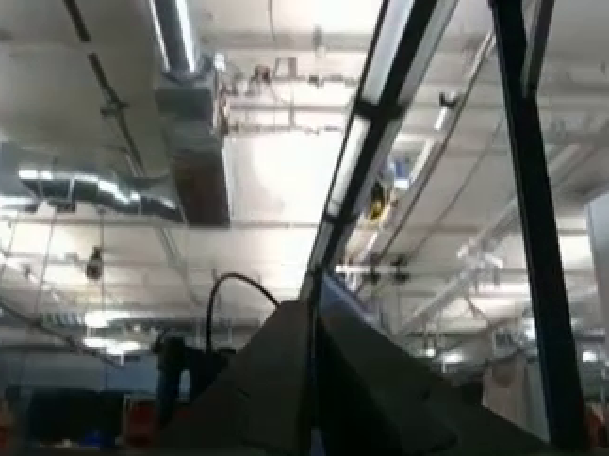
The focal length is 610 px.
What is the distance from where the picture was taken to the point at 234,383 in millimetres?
73

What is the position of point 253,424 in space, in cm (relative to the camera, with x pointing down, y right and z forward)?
(2.0, -0.5, 6.3)

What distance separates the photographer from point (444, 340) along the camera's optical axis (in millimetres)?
4599

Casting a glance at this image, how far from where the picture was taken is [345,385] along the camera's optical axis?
81 mm

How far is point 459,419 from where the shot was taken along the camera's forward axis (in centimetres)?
6.6

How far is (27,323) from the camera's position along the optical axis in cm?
422.0

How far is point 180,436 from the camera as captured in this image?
2.38 inches

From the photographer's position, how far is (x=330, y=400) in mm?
88

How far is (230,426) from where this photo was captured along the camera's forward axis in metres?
0.06

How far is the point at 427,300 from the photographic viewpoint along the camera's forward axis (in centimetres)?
441.9
